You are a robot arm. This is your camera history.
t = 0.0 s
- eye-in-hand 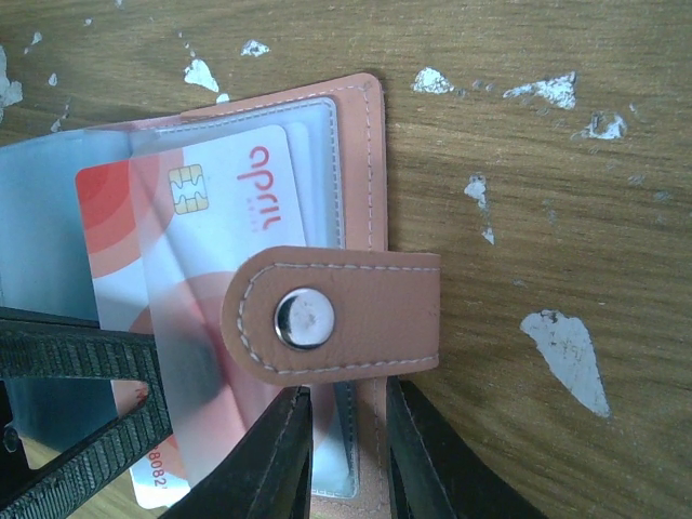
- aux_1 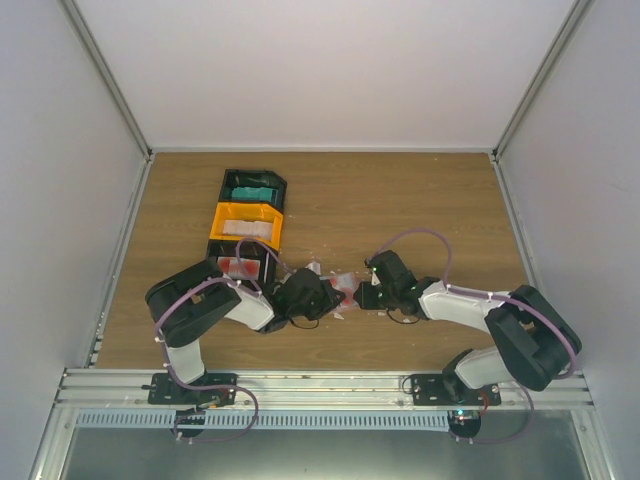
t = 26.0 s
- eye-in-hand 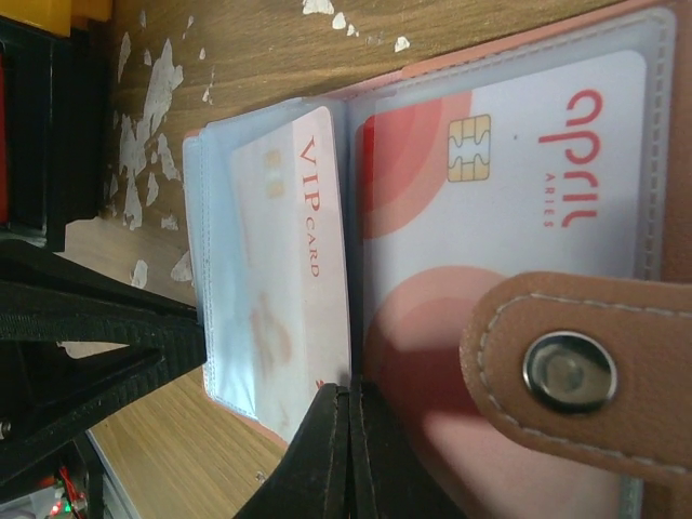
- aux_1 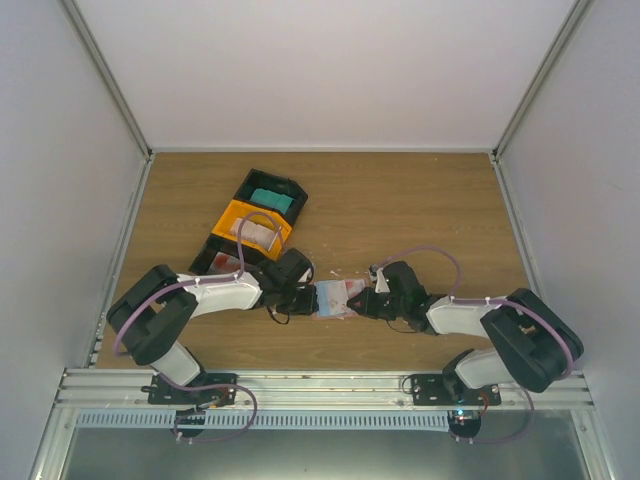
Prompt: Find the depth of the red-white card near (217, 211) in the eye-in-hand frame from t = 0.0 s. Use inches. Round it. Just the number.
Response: 4

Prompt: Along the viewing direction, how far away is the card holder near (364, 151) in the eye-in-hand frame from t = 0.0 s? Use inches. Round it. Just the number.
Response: 4

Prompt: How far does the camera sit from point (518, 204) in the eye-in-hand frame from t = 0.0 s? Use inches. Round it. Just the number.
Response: 3

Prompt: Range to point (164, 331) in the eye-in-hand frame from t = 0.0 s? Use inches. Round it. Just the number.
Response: 4

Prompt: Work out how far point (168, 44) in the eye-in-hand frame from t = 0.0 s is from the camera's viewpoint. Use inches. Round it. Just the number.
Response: 5

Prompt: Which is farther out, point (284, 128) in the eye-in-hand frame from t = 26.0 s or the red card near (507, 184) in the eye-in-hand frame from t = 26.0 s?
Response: point (284, 128) in the eye-in-hand frame from t = 26.0 s

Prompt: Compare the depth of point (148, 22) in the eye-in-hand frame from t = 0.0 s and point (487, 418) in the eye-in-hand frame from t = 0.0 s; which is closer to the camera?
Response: point (487, 418) in the eye-in-hand frame from t = 0.0 s

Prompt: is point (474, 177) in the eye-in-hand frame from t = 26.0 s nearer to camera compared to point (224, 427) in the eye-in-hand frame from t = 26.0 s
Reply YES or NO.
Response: YES.

